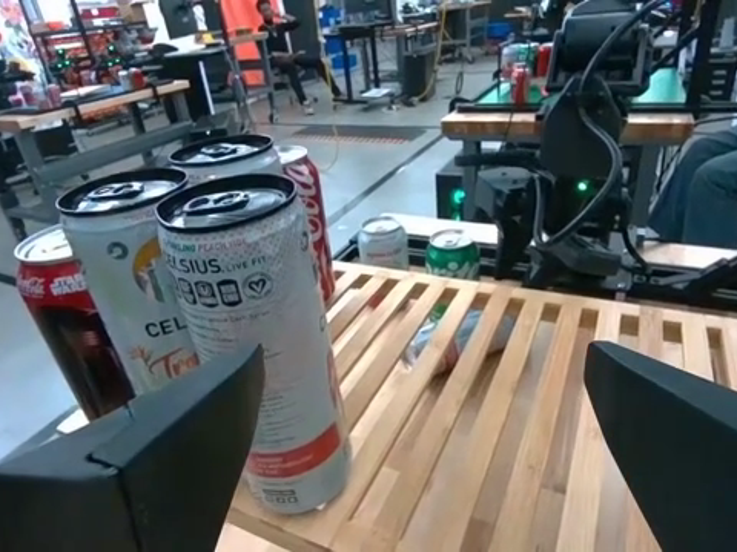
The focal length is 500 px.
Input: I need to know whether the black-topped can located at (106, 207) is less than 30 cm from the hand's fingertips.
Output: yes
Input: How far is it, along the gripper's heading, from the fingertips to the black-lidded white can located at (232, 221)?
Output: 7.1 cm
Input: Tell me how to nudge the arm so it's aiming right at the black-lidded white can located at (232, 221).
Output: left: 6.2 cm, up: 1.6 cm
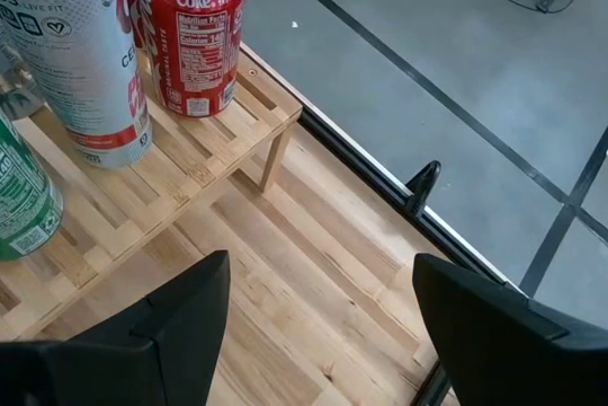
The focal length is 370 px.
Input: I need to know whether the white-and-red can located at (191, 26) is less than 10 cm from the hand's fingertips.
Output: no
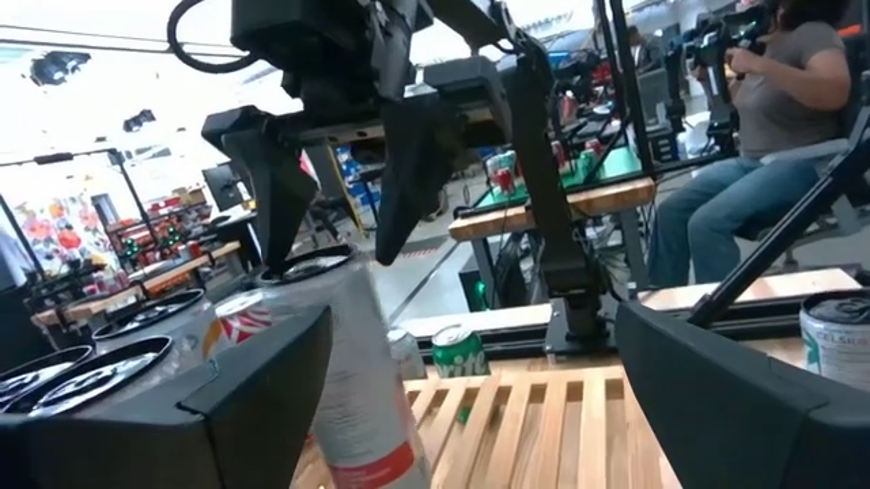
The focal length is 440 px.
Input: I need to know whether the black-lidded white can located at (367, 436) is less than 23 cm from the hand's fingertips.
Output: yes
